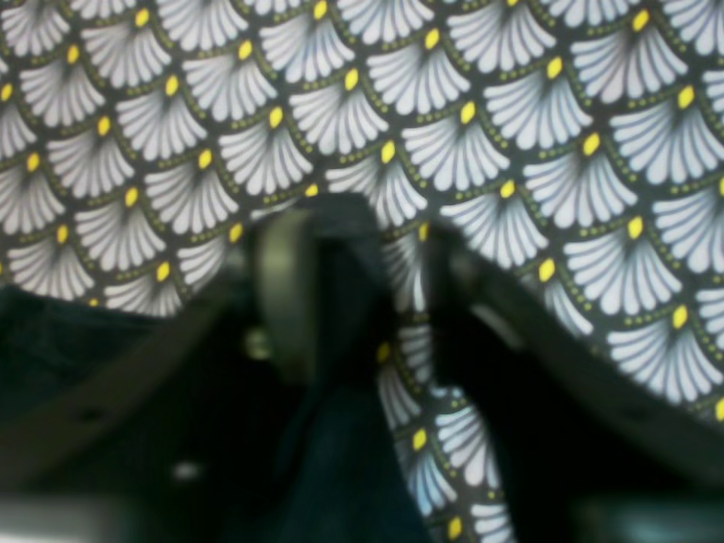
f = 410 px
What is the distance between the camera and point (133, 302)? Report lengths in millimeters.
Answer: About 139 mm.
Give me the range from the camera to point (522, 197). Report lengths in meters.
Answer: Around 0.125 m.
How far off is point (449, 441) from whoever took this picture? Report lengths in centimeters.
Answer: Its depth is about 12.3 cm.
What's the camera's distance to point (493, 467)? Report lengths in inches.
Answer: Point (493, 467) sits about 4.8 in away.
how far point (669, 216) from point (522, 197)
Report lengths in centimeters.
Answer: That's roughly 4.2 cm.
